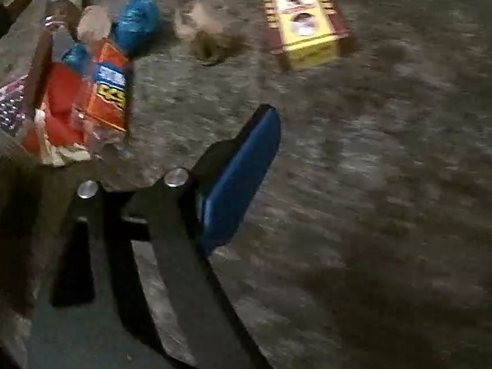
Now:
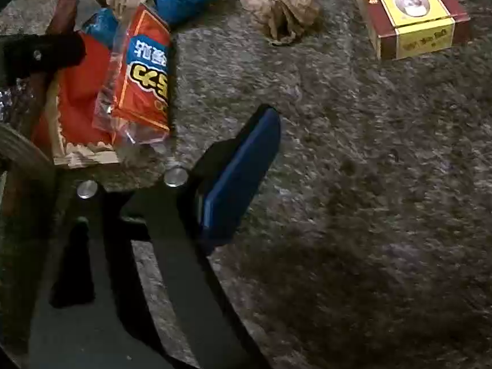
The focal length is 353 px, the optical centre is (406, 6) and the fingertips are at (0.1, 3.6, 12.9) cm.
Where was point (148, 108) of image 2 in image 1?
[110, 116]
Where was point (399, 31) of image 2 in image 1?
[289, 48]
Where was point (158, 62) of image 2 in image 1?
[118, 82]
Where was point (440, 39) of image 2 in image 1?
[327, 52]
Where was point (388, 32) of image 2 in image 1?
[280, 49]
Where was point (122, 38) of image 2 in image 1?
[90, 65]
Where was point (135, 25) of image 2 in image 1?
[100, 55]
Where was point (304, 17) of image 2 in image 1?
[222, 42]
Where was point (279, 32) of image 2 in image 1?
[204, 55]
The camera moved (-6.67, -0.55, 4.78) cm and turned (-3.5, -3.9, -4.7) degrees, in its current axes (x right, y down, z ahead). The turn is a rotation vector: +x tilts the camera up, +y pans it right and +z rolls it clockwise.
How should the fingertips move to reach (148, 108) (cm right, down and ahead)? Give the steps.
Same point in image 1: (110, 116)
Lens distortion: too large to triangulate
Depth ≈ 14.8 cm
Right of the camera ≈ -14.1 cm
Down from the camera ≈ 5.5 cm
From the fingertips = (right, down, depth) - fingertips = (-14.1, 5.5, 14.8) - (0.1, 3.6, 12.9) = (-14.2, 1.9, 1.9) cm
Between the fingers? no
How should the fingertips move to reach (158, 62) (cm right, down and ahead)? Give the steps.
Same point in image 1: (118, 82)
Lens distortion: too large to triangulate
Depth ≈ 18.0 cm
Right of the camera ≈ -15.6 cm
Down from the camera ≈ 3.5 cm
From the fingertips = (right, down, depth) - fingertips = (-15.6, 3.5, 18.0) - (0.1, 3.6, 12.9) = (-15.7, -0.1, 5.1) cm
Between the fingers? no
